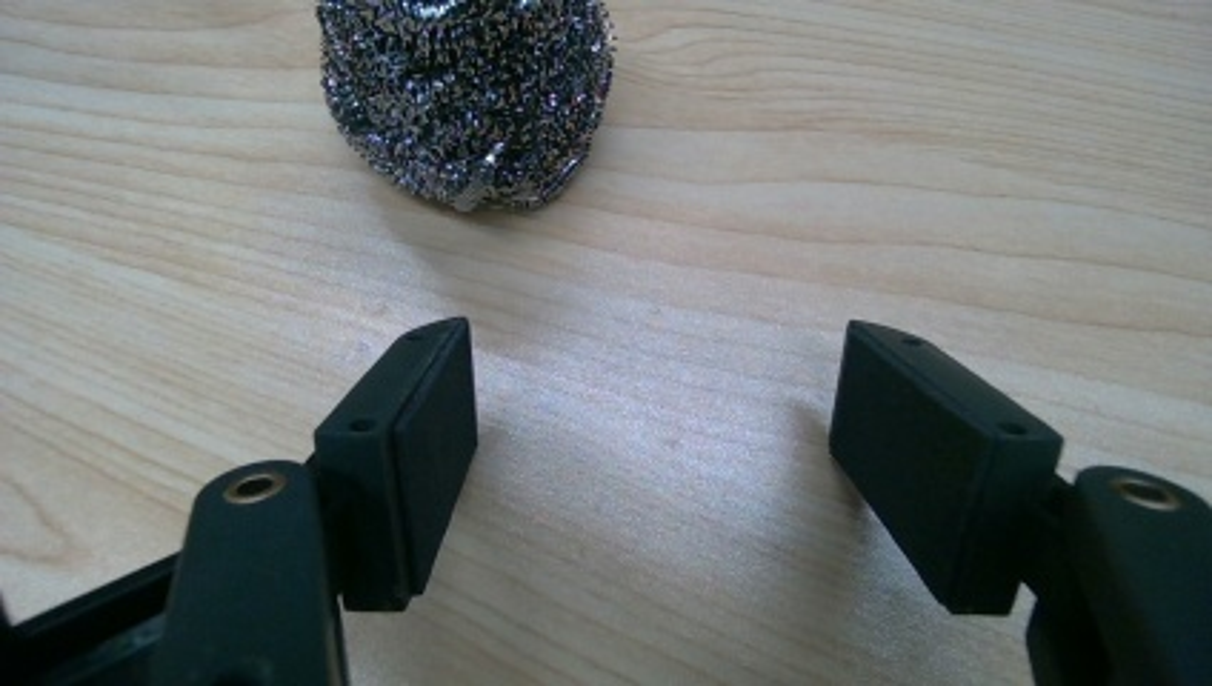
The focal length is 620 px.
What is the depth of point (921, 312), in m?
0.123
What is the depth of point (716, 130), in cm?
14.6
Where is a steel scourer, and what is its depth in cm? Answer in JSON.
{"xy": [464, 95], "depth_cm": 10.2}
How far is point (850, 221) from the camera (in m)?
0.134
